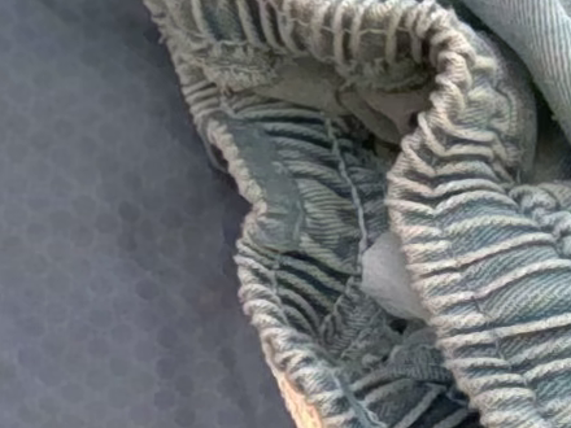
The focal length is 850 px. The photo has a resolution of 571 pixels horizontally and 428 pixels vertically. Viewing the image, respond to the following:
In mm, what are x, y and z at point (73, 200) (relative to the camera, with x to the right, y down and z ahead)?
(-60, -4, 237)

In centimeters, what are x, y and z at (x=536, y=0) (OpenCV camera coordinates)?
(5.4, -4.6, 19.2)

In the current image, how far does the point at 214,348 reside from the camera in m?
0.24

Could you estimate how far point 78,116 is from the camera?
24.1 centimetres

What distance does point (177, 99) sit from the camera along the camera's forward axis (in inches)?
9.67

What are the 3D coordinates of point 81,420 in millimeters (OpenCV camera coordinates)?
(-58, 58, 231)

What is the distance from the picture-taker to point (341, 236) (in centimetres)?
21.6

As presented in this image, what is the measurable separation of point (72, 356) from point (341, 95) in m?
0.10

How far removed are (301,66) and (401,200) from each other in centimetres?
6.6

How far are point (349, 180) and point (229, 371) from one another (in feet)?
0.21

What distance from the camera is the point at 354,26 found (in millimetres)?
188

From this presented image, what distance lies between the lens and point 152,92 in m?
0.24

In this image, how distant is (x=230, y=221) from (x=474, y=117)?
82mm

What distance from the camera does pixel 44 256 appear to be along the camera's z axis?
23.3cm

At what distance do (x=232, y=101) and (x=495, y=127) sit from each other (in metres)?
0.08

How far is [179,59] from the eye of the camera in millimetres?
244

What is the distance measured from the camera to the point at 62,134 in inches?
9.44

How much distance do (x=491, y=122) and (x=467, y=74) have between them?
15mm
